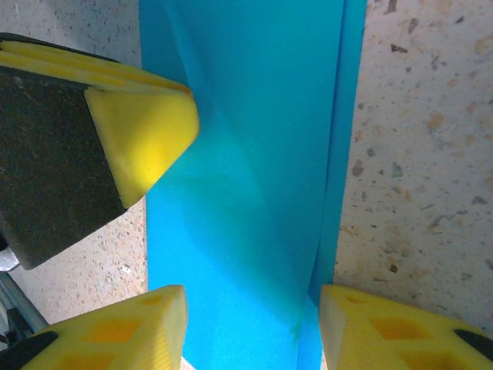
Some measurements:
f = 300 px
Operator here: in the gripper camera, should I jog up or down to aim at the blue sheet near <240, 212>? Up.
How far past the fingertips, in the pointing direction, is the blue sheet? Around 28 millimeters.
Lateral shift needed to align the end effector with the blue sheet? Left 4 millimeters.
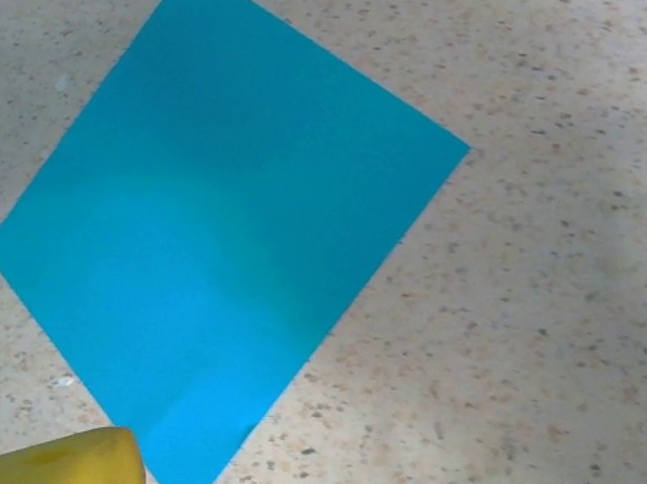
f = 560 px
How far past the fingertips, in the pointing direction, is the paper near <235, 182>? Around 176 millimeters.
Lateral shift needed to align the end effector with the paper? Left 81 millimeters.
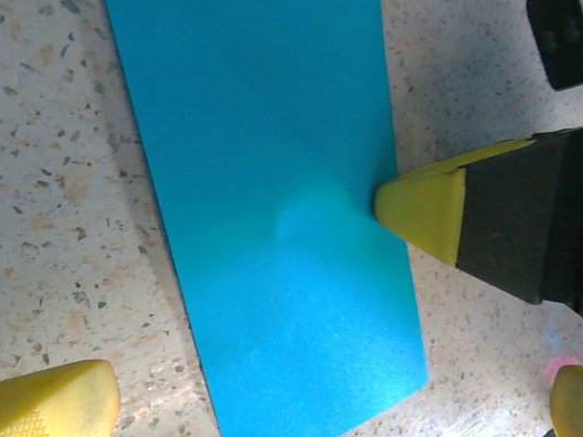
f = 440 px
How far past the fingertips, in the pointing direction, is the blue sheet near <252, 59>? Around 87 millimeters.
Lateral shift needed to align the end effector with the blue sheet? Left 27 millimeters.
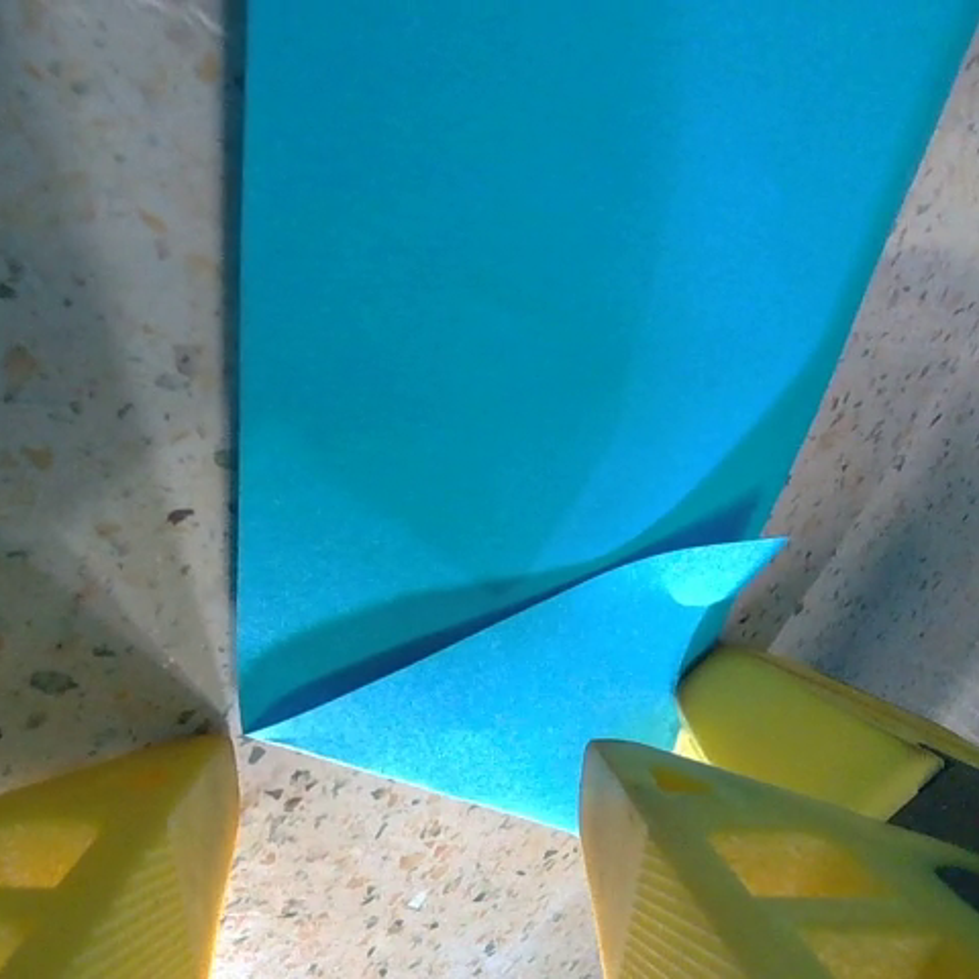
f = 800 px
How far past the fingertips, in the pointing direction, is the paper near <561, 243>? Around 18 millimeters.
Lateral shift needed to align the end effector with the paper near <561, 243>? Right 16 millimeters.
